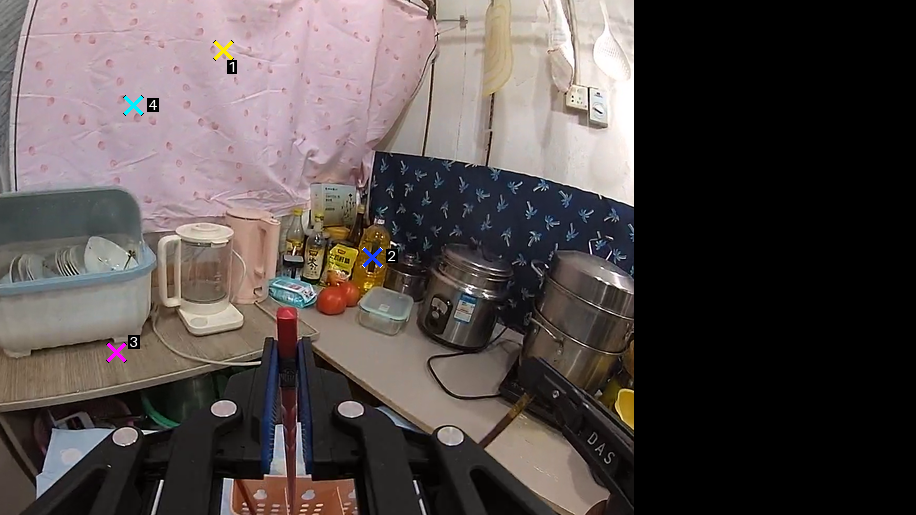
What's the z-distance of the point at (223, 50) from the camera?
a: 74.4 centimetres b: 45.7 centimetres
a
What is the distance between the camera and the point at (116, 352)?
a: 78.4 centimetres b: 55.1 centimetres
b
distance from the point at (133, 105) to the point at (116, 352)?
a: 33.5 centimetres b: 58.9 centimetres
b
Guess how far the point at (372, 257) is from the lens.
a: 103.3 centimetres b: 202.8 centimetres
a
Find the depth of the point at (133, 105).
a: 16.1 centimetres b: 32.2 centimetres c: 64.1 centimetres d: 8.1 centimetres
c
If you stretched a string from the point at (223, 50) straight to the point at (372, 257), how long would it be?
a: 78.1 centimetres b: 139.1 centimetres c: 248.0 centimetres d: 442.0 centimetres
a
